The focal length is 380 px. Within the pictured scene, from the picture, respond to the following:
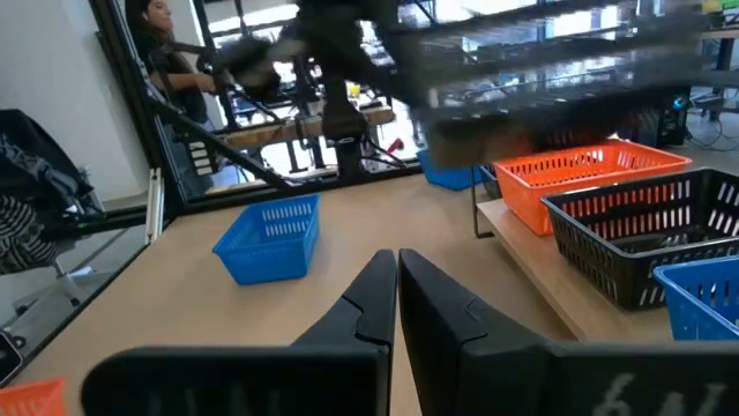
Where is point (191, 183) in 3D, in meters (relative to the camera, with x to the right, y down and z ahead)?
(-0.372, -0.054, 0.783)

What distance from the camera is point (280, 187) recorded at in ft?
2.495

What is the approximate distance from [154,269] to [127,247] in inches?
5.89

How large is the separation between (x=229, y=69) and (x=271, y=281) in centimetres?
30.0

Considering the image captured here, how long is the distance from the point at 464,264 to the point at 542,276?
120mm

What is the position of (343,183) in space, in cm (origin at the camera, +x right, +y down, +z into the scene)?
(-5.3, -5.3, 76.8)

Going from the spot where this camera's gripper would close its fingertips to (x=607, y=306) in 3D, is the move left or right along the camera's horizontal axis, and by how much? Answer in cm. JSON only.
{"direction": "right", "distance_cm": 16.8}

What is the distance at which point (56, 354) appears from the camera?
0.401 m

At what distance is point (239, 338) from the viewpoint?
1.248ft

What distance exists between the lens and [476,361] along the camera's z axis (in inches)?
2.03

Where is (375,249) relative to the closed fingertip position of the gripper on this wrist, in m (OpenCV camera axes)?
(-0.002, 0.036, 0.401)

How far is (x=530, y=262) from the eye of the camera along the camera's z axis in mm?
349

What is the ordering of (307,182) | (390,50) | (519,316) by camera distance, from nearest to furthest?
(390,50)
(519,316)
(307,182)

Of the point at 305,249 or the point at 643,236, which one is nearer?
the point at 643,236

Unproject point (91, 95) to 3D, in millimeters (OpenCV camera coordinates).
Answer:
(-2355, -963, 3154)

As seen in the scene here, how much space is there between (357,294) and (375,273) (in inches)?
0.50

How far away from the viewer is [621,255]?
24.9cm

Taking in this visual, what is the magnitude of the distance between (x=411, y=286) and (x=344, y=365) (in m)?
0.052

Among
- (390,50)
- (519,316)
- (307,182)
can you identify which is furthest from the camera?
(307,182)

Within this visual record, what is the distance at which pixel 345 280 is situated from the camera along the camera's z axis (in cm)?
44.8

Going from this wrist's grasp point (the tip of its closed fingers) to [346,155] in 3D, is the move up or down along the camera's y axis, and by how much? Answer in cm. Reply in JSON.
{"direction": "up", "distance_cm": 12.6}

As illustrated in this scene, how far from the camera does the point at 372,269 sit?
0.090 m

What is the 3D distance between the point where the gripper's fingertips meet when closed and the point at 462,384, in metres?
0.053

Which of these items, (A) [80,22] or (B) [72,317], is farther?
(A) [80,22]

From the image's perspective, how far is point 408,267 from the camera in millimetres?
91

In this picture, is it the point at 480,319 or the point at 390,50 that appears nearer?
the point at 480,319

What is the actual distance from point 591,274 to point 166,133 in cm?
74.4
